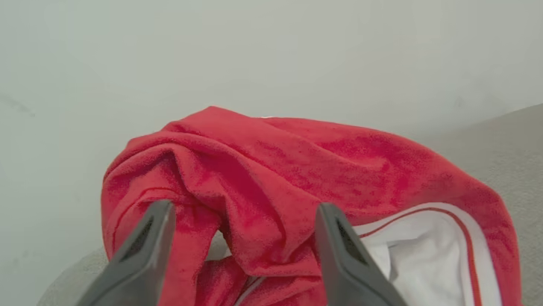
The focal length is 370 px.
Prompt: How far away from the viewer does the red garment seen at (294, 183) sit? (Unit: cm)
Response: The red garment seen at (294, 183) sits about 17.1 centimetres away.

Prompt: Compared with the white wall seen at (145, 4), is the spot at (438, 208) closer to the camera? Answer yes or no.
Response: yes

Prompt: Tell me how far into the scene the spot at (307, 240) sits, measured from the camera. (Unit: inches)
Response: I'd estimate 6.9 inches.

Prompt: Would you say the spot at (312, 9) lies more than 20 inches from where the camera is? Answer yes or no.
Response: yes

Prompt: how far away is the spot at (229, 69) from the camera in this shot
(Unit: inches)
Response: Estimated at 22.3 inches.

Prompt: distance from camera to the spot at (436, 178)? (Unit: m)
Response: About 0.184 metres.

